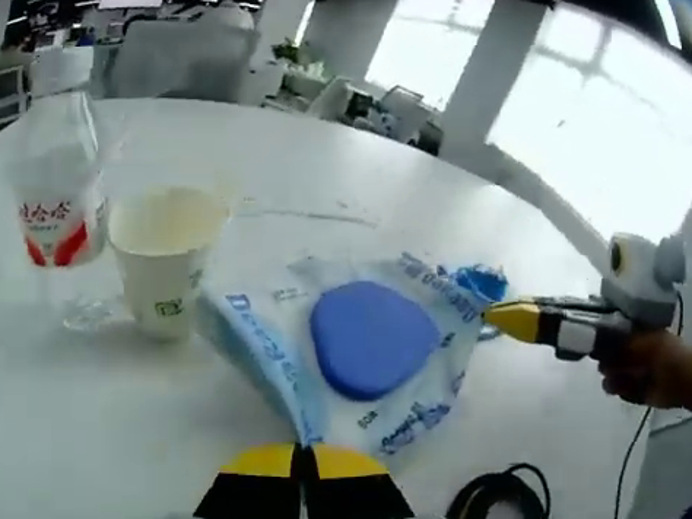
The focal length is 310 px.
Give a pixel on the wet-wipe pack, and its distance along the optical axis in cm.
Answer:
(354,352), 16.5 cm

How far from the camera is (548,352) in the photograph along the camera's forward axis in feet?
1.059

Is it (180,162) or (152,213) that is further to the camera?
(180,162)

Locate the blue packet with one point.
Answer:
(481, 283)

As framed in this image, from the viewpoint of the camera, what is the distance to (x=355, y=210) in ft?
1.308

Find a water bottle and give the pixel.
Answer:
(56, 220)

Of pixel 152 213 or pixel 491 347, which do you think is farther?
pixel 491 347

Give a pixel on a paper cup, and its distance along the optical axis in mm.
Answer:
(164,258), 150 mm

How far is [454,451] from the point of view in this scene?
7.51 inches

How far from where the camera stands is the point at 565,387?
0.287 m

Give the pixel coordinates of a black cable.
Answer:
[507, 512]

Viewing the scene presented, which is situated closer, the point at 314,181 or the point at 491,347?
the point at 491,347

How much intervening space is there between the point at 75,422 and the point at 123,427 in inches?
1.47

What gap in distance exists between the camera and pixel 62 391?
125 millimetres

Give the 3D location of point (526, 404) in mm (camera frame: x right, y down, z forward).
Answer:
(185, 137, 247)

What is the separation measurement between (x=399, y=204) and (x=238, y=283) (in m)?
0.291

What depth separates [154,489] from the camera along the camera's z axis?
11.1 cm

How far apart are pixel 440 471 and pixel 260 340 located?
0.532ft

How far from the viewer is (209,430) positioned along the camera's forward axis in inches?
6.00

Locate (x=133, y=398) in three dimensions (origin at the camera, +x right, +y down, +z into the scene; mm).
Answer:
(-134, 85, 147)

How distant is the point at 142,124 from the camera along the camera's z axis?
1.485ft

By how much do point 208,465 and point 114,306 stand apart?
0.142 meters
